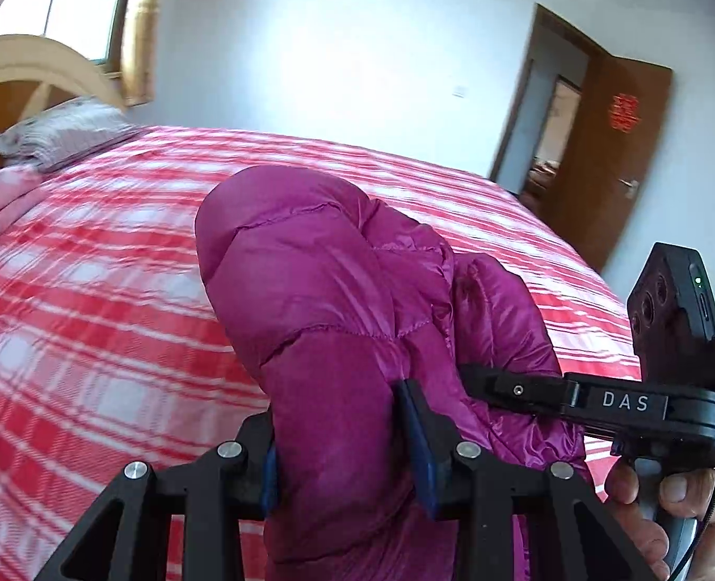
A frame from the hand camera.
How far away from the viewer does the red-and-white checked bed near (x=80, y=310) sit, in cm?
22.7
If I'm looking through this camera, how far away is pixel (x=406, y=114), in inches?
73.5
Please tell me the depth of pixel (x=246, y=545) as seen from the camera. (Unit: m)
0.134
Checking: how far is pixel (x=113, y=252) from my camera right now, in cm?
31.2
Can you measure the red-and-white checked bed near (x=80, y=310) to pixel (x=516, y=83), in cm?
251.5
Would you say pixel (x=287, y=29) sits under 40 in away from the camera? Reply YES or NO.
NO
